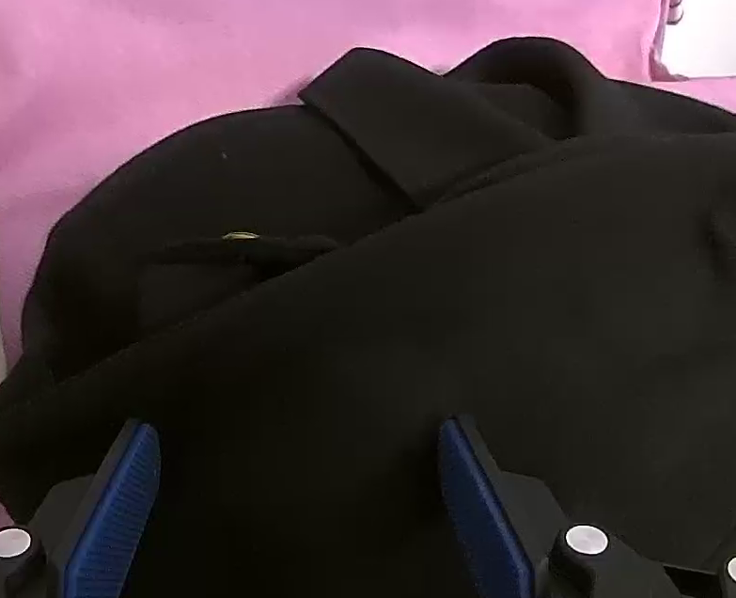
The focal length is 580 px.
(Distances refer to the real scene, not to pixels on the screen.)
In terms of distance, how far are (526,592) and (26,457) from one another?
0.108 meters

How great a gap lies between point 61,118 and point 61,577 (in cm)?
25.6

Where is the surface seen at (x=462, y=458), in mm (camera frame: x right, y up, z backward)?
(18, -30, -105)

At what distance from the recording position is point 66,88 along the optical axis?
0.249 meters

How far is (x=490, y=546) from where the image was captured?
87mm

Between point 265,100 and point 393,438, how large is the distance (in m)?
0.247

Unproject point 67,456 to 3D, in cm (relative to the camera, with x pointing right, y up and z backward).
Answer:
(-6.6, -3.6, -11.4)

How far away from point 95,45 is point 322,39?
12.7 cm

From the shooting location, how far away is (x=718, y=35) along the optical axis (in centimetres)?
52.5

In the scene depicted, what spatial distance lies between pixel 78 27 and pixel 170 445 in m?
0.226

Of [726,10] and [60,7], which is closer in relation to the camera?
[60,7]

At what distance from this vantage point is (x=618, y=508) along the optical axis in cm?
12.6

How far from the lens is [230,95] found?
300 millimetres

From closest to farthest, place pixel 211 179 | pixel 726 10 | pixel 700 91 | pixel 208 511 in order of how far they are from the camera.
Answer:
pixel 208 511
pixel 211 179
pixel 700 91
pixel 726 10

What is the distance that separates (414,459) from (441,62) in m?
0.307

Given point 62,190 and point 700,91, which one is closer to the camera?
point 62,190

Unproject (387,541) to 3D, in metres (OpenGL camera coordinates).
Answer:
(0.005, -0.050, -0.114)

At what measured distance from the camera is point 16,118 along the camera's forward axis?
24.1 centimetres

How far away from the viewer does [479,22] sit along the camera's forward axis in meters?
0.353

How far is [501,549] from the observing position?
0.082 metres

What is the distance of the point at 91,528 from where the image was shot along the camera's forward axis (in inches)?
2.98

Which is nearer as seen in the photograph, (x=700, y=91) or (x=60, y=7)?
(x=60, y=7)

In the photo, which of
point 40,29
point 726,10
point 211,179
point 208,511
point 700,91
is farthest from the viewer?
point 726,10
